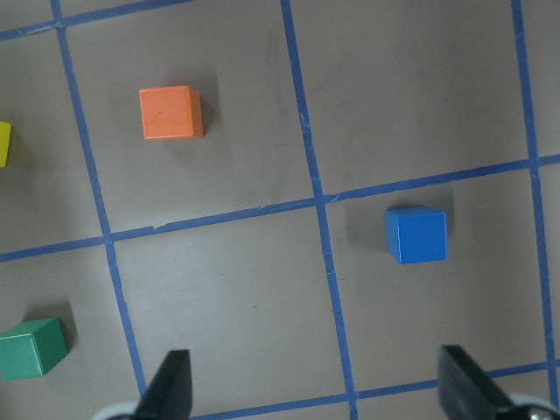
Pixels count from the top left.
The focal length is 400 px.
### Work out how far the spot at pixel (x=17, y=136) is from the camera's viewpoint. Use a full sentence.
The z-distance from the camera to the spot at pixel (x=17, y=136) is 44.9 cm.

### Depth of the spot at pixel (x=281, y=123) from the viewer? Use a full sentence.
The spot at pixel (x=281, y=123) lies at roughly 44.1 cm from the camera.

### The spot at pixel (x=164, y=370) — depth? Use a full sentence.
The camera's distance to the spot at pixel (x=164, y=370) comes out to 12.8 cm.

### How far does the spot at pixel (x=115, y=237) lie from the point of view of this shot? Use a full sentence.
The spot at pixel (x=115, y=237) has a depth from the camera of 46.2 cm.

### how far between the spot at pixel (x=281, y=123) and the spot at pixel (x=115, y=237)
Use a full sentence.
The vector from the spot at pixel (x=281, y=123) to the spot at pixel (x=115, y=237) has a length of 22.9 cm.

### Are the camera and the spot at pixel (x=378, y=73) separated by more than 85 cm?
No

